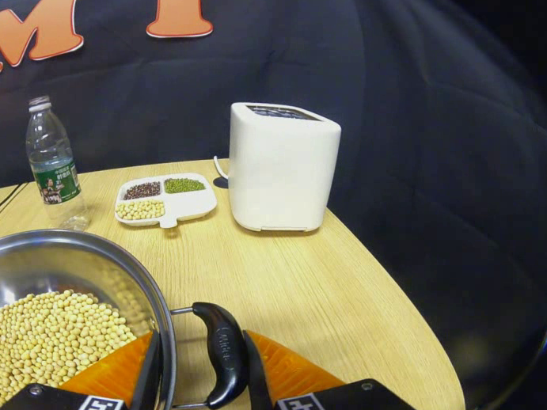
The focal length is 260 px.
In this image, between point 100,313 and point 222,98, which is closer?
point 100,313

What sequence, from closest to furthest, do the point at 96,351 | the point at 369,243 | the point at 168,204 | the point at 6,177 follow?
1. the point at 96,351
2. the point at 168,204
3. the point at 6,177
4. the point at 369,243

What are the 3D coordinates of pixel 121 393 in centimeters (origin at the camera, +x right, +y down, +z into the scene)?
(-4.8, 7.8, 5.5)

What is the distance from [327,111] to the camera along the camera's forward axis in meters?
0.673

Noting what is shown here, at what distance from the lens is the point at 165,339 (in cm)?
10.4

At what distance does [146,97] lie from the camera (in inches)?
19.91

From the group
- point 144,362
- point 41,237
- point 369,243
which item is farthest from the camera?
point 369,243

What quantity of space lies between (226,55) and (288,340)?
658mm

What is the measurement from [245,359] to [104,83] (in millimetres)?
652

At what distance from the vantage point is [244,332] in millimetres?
125

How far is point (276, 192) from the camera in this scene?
292mm

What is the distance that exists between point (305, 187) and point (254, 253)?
104 millimetres

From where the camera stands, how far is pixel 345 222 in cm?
82.6

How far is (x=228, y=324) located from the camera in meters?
0.120

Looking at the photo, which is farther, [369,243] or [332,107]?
[369,243]

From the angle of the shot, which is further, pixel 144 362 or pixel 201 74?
pixel 201 74

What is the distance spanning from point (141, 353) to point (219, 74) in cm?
64.7

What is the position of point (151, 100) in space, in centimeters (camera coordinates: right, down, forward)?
(-27.0, -29.8, 51.4)

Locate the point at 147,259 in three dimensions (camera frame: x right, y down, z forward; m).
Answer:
(-0.140, 0.069, 0.254)

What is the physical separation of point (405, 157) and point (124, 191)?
0.664 m

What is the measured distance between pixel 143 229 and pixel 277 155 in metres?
0.204

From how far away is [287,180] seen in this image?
0.936 ft

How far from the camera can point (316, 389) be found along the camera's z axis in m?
0.074
